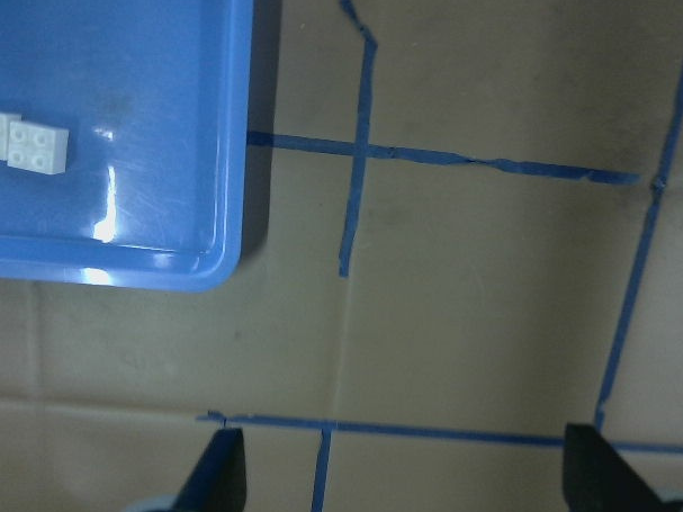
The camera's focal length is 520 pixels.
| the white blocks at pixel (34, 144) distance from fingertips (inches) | 13.8 |
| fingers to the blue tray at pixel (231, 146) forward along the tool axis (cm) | 21.8 |
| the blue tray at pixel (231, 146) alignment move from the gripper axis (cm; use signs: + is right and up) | [-10.4, 10.5] |
